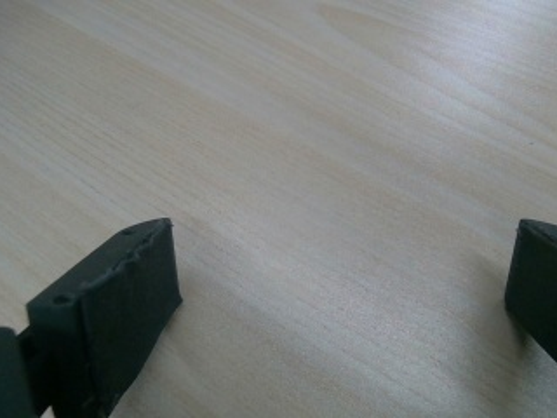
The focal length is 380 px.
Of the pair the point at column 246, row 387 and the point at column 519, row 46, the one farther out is the point at column 519, row 46.
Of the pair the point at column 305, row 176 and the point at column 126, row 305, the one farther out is the point at column 305, row 176.
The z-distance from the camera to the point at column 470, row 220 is 11.1cm.
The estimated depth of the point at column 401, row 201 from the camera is 11.5cm.
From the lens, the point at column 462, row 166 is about 12.0cm away.
